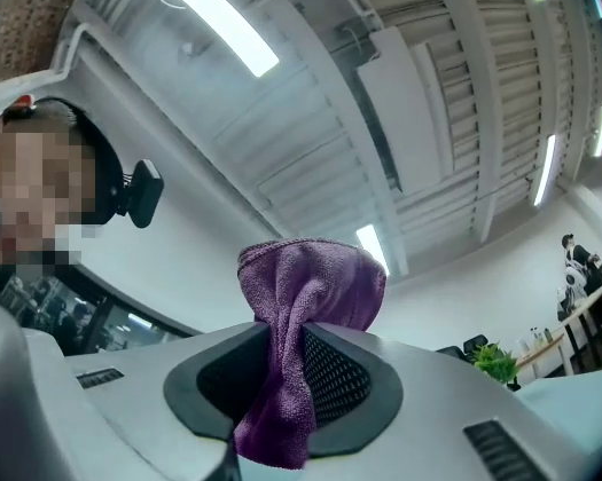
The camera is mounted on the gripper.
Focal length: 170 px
Between the spot at pixel (227,261) and the spot at pixel (252,209), the one that comes first in depth is the spot at pixel (252,209).
The spot at pixel (182,251) has a depth from the camera of 1.88 metres.
In terms of distance to the camera, between the spot at pixel (266,178) and the spot at pixel (429,235) the larger belongs to the spot at pixel (429,235).
